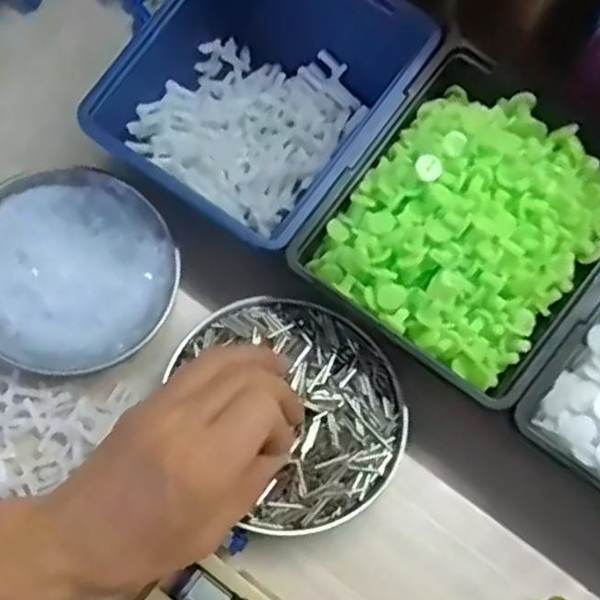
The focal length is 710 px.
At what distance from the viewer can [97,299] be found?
1.299 ft

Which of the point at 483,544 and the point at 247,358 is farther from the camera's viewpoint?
the point at 483,544

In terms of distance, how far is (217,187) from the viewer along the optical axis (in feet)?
1.473

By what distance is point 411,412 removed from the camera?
0.412 m

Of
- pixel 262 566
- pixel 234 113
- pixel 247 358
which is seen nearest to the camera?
pixel 247 358

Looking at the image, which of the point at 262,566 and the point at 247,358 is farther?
the point at 262,566

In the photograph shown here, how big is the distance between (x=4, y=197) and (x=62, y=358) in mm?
111

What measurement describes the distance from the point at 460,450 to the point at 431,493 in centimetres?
2.9

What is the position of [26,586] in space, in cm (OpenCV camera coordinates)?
(-11.7, 12.3, 27.7)

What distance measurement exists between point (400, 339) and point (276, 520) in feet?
0.383

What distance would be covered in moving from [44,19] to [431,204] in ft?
0.951

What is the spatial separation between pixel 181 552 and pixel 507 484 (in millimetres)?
204

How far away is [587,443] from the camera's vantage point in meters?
0.385

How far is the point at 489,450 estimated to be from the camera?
0.409m

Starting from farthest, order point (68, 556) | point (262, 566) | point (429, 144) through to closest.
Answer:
point (429, 144), point (262, 566), point (68, 556)

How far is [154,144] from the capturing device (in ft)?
1.494

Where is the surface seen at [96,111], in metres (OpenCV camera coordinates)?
(-0.122, -0.111, 0.429)

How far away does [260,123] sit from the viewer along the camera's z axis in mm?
485

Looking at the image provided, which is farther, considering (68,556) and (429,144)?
(429,144)

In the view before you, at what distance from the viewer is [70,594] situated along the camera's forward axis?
0.936ft

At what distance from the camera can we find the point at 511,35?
19.09 inches

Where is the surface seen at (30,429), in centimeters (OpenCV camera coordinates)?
(-15.4, 7.3, 38.1)

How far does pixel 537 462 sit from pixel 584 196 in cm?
14.5
